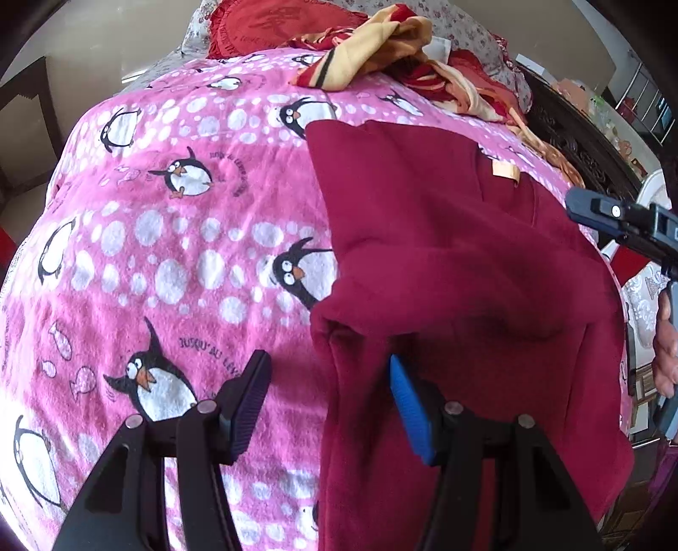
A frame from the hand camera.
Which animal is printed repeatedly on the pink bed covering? The pink bed covering is printed with penguins.
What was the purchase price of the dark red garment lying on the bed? Cannot be determined from the photo.
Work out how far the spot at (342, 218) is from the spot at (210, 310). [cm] About 8.6 cm, straight-line.
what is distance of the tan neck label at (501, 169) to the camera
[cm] The tan neck label at (501, 169) sits about 20.2 cm away.
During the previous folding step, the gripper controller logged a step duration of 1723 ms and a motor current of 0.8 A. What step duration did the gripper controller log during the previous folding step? 1723 ms
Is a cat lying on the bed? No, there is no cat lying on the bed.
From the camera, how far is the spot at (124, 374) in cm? The depth is 9.2 cm.
